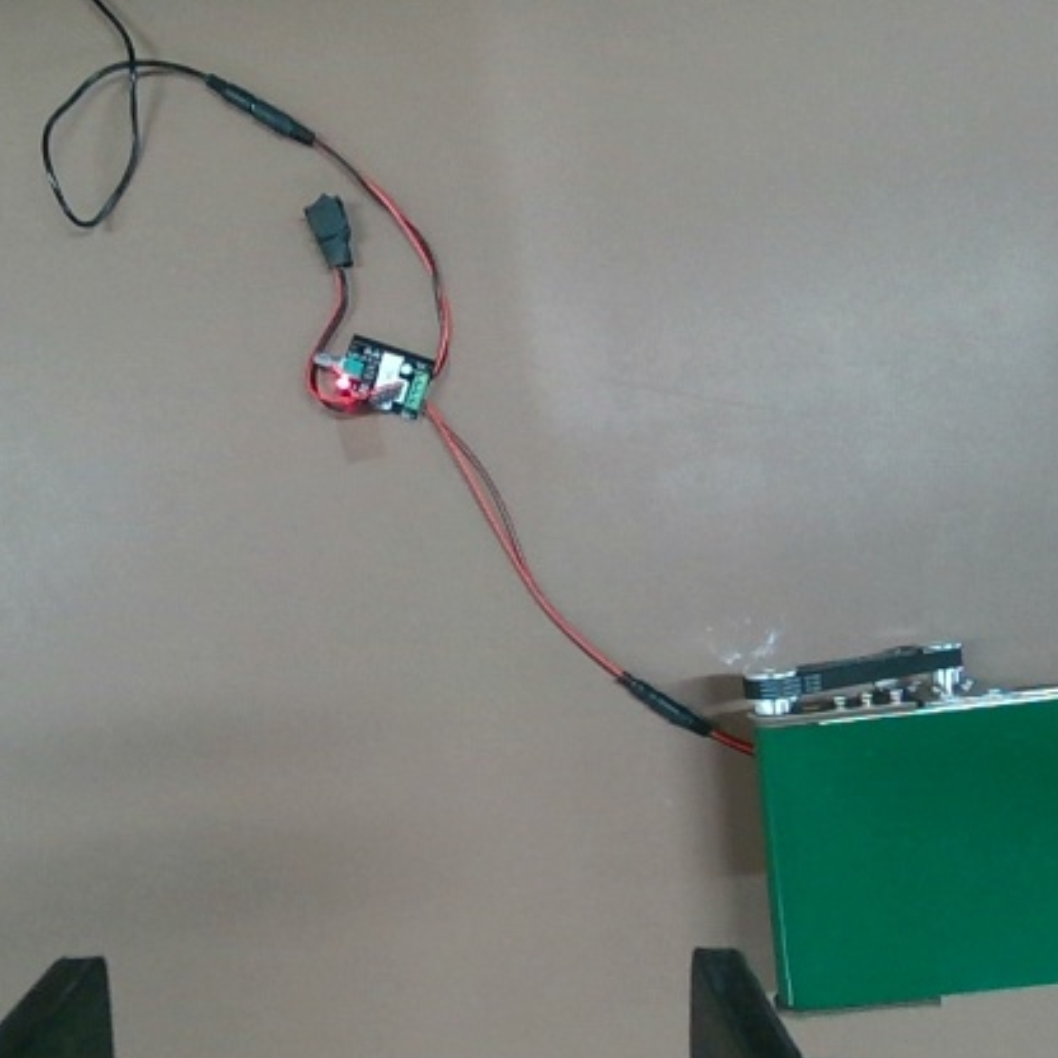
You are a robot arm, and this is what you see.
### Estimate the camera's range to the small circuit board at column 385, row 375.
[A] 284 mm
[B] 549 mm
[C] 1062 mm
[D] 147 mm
B

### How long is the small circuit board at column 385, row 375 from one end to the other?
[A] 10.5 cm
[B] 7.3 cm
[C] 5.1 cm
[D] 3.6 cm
C

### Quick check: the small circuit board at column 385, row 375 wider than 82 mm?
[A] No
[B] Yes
A

